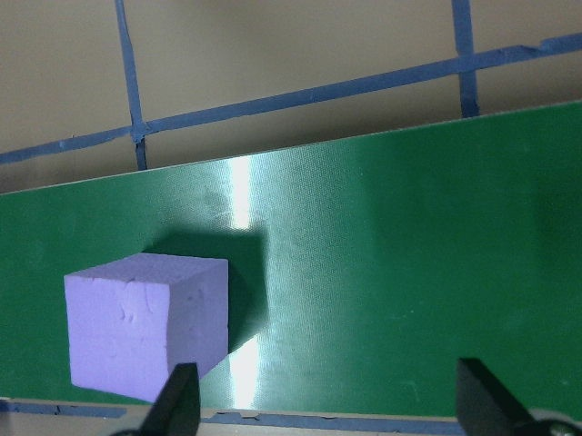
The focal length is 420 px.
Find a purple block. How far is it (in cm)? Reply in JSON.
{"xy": [145, 331], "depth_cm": 20.4}
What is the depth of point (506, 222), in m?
0.198
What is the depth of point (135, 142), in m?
0.335
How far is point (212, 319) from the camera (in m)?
0.231
